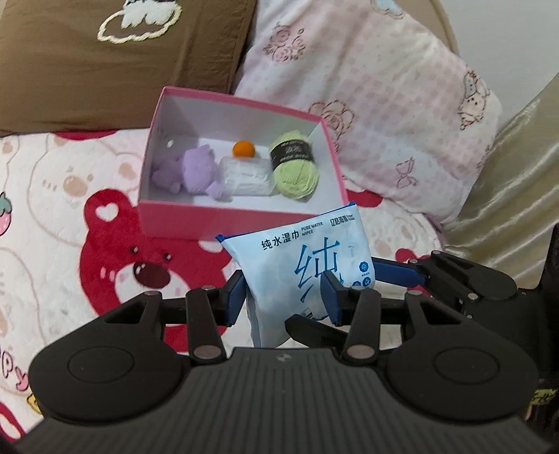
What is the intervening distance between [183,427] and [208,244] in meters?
0.351

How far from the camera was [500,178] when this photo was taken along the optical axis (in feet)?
2.185

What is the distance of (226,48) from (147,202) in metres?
0.293

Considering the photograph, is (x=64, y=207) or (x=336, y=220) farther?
(x=64, y=207)

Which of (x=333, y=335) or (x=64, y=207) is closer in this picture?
(x=333, y=335)

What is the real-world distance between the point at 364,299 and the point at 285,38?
1.414ft

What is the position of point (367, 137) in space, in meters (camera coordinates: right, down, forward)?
(0.171, -0.157, 0.493)

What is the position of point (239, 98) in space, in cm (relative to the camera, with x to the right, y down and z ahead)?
(-6.9, -18.7, 38.2)

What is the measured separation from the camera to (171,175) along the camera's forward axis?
36.2cm

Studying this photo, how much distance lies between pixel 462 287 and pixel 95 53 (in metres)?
0.557

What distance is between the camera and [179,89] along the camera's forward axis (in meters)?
0.342

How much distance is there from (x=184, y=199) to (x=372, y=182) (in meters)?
0.388

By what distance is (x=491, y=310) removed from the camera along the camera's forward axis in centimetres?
11.9

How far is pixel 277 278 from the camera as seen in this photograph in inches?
5.67

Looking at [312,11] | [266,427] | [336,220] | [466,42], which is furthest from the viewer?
[466,42]

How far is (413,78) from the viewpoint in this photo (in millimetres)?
404

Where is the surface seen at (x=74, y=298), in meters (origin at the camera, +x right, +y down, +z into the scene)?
(-0.275, 0.110, 0.250)

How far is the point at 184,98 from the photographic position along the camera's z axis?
35.9 centimetres

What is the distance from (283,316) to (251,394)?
9.7 cm

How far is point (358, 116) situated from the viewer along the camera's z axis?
0.471 m

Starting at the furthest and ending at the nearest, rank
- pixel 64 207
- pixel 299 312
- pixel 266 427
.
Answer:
pixel 64 207
pixel 299 312
pixel 266 427

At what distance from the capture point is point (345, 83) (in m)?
0.426

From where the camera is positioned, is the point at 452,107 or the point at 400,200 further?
the point at 400,200
